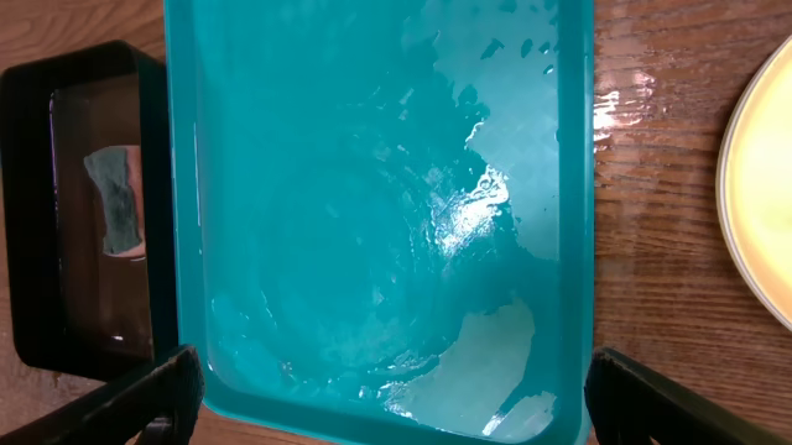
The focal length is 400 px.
right of the claw: the pale yellow plate at pixel x=757, y=186?
Answer:
yep
What's the remaining forward stroke to the pale yellow plate at pixel x=757, y=186?
Answer:
roughly 4.3 in
What's the vertical misalignment between the gripper heading and the pale yellow plate at pixel x=757, y=186, seen in the wrist cam?
Answer:
up by 0.3 in
